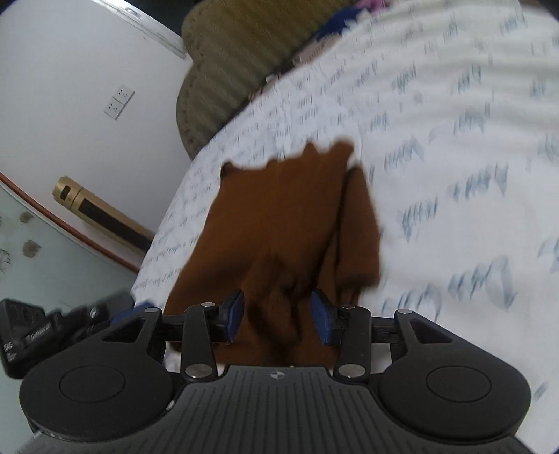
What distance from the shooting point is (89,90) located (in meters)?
0.86

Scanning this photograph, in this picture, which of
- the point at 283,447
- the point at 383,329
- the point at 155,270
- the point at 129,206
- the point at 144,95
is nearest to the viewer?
the point at 283,447

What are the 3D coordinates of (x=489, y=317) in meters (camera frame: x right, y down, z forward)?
(0.109, 0.043, 0.097)

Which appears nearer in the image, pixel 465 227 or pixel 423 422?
pixel 423 422

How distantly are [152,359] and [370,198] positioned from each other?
0.600 feet

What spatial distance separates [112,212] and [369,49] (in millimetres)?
1157

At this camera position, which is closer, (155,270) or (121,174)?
(155,270)

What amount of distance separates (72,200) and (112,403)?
1252 millimetres

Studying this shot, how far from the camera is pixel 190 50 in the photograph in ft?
3.10

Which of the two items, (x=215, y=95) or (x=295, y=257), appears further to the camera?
(x=215, y=95)

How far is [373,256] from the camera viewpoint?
15.9cm

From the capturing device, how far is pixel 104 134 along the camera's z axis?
999 mm

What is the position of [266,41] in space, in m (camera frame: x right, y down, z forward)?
(-0.077, -0.954, 1.010)

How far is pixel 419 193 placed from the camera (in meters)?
0.16

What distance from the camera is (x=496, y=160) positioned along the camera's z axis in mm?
122

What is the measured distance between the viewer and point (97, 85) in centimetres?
86.6

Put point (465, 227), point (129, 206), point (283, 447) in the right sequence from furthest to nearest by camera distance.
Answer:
point (129, 206) → point (465, 227) → point (283, 447)

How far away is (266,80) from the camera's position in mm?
1092

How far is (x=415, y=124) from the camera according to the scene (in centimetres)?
19.6

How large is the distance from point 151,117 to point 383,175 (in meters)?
1.24

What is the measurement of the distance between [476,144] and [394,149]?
0.249ft

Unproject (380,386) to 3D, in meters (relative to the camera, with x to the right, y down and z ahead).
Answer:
(0.023, 0.036, 0.050)
